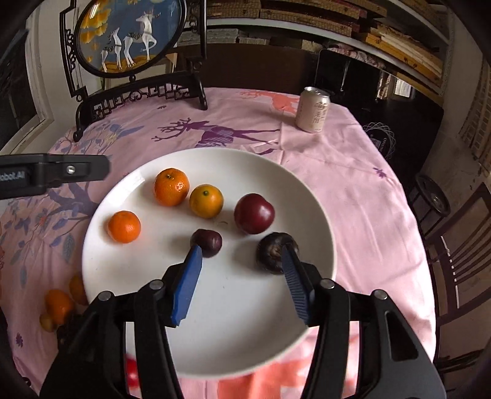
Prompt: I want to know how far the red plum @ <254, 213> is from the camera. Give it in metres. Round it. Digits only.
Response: 0.17

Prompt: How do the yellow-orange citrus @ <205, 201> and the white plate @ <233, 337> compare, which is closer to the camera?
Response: white plate

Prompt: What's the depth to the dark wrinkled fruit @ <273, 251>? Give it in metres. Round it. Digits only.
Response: 0.16

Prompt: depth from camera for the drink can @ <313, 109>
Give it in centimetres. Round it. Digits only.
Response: 33

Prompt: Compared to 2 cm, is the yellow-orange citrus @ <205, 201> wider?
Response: yes

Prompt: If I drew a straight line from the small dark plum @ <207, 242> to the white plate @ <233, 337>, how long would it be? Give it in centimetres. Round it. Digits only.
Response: 9

